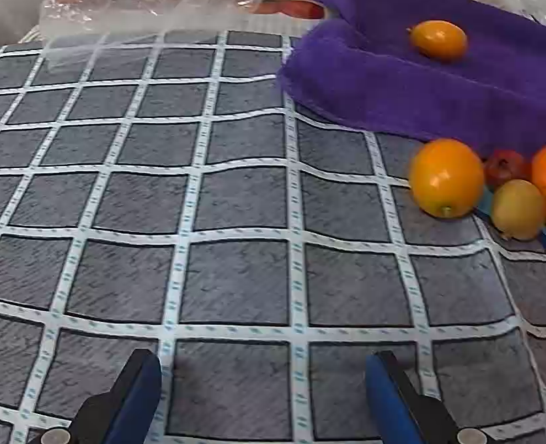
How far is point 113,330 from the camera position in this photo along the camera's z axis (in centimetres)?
12.5

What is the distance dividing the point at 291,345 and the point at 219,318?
25 millimetres

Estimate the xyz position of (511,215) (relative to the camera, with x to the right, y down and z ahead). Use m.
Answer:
(0.102, -0.004, 0.155)

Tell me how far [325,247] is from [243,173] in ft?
0.161

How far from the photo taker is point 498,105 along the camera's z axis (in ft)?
0.591

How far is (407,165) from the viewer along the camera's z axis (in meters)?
0.190

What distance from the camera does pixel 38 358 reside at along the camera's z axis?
0.371ft

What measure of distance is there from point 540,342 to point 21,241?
20.9 centimetres

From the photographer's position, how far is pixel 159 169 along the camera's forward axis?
17.9 cm

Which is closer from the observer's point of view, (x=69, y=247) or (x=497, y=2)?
(x=69, y=247)

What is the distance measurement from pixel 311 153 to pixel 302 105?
1.49 inches

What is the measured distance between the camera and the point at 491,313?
134 mm

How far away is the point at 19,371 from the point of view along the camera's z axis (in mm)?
108

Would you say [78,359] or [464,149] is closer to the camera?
[78,359]

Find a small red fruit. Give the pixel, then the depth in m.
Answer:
(505, 167), 0.172 m

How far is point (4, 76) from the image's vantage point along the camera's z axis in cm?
22.8

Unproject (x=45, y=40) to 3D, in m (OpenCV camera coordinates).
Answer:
(-0.164, -0.136, 0.244)

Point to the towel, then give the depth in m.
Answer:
(503, 91), 0.179 m

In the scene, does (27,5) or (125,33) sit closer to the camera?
(125,33)
